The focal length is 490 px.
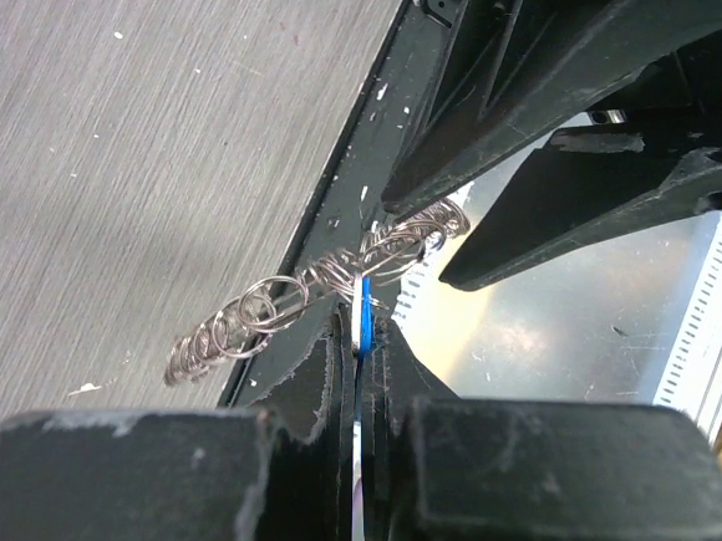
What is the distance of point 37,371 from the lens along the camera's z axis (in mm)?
379

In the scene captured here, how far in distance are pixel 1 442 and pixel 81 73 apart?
1.377 ft

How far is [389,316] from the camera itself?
46.4cm

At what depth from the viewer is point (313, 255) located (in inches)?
17.29

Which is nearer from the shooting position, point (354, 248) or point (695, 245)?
point (354, 248)

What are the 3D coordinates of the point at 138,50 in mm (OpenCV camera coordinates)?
(-175, -173, 382)

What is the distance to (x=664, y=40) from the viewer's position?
0.348ft

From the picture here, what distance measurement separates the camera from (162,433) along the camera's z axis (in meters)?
0.034

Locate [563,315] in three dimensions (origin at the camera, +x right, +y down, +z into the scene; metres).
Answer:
(0.220, 0.049, 0.527)

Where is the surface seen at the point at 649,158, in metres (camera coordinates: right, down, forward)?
(0.085, -0.033, 0.140)

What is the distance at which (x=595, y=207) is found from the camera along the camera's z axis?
5.61 inches

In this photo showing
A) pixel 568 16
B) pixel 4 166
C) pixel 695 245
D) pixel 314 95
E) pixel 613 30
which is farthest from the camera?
pixel 695 245

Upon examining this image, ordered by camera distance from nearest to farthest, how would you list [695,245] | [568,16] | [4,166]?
[568,16]
[4,166]
[695,245]

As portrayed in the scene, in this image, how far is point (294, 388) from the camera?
8.8 cm

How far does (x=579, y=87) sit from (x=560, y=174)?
48mm

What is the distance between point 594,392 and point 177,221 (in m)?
0.477

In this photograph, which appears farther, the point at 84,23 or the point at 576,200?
the point at 84,23

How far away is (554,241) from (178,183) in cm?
33.3

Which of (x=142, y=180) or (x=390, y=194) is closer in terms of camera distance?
(x=390, y=194)

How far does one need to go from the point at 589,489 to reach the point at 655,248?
627mm

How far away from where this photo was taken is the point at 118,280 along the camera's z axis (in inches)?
15.40

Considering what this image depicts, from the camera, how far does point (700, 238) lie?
1.912ft

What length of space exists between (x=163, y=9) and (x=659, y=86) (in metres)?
0.377
